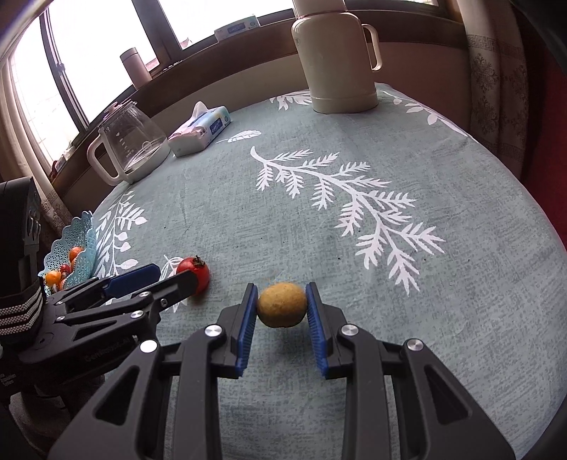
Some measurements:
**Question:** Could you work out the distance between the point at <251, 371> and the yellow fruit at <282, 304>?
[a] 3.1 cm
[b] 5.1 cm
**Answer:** b

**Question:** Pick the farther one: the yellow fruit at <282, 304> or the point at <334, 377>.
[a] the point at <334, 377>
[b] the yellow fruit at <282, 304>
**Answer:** b

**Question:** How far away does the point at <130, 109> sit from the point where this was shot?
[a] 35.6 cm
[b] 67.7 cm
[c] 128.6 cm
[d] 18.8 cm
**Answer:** a

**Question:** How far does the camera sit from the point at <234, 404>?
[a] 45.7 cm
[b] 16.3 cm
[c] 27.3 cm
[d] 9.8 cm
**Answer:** d

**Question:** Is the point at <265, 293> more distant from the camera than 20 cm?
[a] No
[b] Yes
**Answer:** a

